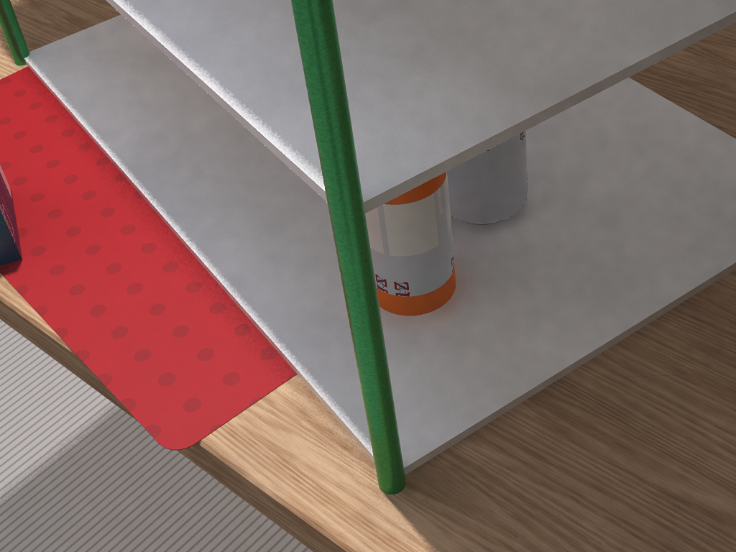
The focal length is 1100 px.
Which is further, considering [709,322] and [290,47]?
[709,322]

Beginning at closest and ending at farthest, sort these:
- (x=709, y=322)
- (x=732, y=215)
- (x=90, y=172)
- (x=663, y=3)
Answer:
(x=663, y=3), (x=709, y=322), (x=732, y=215), (x=90, y=172)

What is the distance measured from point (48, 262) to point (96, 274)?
0.036 m

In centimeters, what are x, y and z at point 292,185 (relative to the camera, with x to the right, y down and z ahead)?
(-4.8, -5.8, 70.2)

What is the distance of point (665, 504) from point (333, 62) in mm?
269

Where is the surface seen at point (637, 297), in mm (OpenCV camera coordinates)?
(145, 12, 595)

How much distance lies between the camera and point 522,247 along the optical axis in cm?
63.5

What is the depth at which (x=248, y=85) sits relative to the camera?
0.487 metres

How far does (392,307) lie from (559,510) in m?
0.152

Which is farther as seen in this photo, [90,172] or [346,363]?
[90,172]

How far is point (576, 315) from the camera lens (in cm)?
59.1

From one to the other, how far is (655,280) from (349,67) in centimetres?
22.3

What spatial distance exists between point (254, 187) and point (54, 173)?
5.84 inches

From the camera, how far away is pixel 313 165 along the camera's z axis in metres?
0.438

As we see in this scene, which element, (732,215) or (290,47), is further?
(732,215)

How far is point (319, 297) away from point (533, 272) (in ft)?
0.398

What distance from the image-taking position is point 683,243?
622mm

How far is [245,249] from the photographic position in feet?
2.172

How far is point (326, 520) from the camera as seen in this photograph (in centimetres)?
52.0

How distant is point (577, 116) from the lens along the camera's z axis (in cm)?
72.1

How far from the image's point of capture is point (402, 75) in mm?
478

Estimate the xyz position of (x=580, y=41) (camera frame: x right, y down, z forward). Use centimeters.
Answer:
(9.3, -10.3, 48.2)

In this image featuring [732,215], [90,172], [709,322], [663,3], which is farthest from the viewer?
[90,172]
